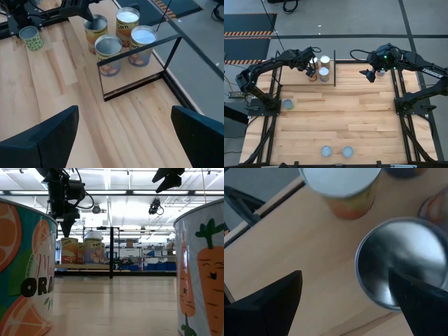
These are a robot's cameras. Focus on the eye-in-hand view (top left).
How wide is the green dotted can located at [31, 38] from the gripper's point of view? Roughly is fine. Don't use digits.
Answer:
Two inches
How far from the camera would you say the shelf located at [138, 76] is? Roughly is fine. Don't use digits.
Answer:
Eighteen inches
